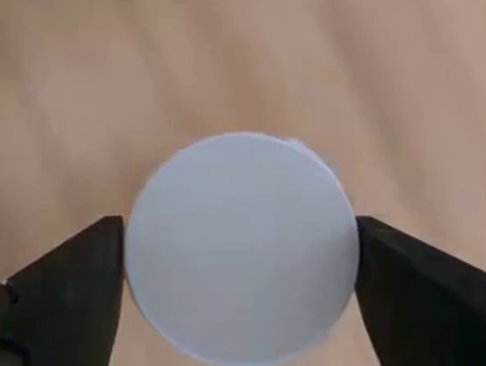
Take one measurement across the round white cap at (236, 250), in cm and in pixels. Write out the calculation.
True size ≈ 4.3 cm
Edge pixels: (126, 250), (357, 250)
Apparent size = 357 - 126 = 231 px
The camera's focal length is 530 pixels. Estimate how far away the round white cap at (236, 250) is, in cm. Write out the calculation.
Distance = focal length × true size / apparent size = 530 × 4.3 / 231 = 9.9 cm
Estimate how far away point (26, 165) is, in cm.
17.0
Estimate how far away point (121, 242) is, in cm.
9.7
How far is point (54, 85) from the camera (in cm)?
16.9
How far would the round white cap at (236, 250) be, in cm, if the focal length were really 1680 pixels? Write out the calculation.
Distance = focal length × true size / apparent size = 1680 × 4.3 / 231 = 31.3 cm
